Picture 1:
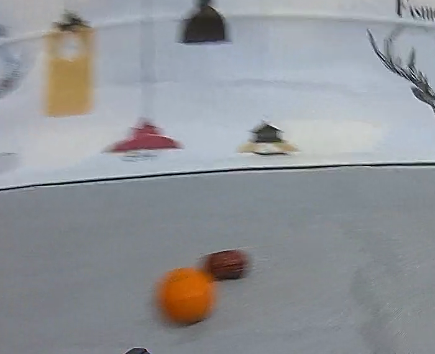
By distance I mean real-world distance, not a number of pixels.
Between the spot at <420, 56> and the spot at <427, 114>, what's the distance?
Approximately 0.079 m
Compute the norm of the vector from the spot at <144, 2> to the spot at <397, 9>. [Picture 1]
Approximately 0.311 m
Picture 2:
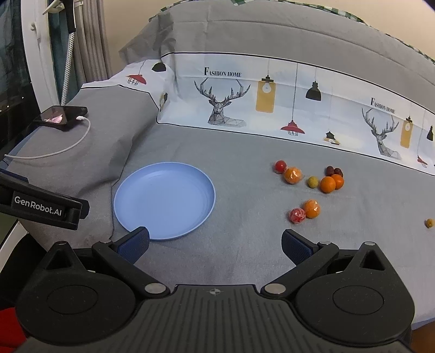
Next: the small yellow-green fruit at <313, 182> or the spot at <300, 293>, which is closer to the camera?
The spot at <300, 293>
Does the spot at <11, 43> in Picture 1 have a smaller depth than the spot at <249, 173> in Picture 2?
No
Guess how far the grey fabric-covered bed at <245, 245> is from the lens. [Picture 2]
Approximately 0.335 m
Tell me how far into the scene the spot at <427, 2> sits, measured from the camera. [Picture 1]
Approximately 0.526 m
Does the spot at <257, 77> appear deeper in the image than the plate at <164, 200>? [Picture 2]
Yes
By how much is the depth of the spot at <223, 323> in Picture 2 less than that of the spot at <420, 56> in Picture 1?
0.500 m
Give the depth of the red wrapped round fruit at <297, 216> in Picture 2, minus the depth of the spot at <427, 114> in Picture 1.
-0.179 m
